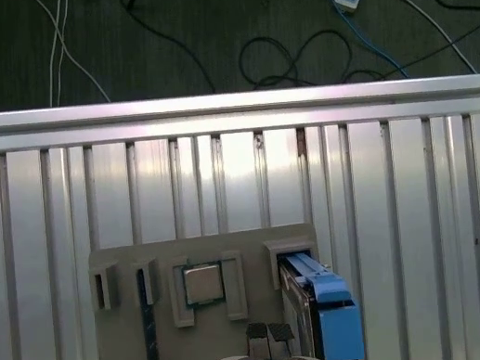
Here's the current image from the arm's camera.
**Thinking about the blue bracket, would the small silver chip need to go farther away from the camera or closer to the camera to end up in the same spot?**
closer

**The small silver chip doesn't move. Which way, right or left, does the blue bracket need to travel in the image to reach it?**
left

**Is the small silver chip less broad than 7.8 centimetres? Return a boolean.**
true

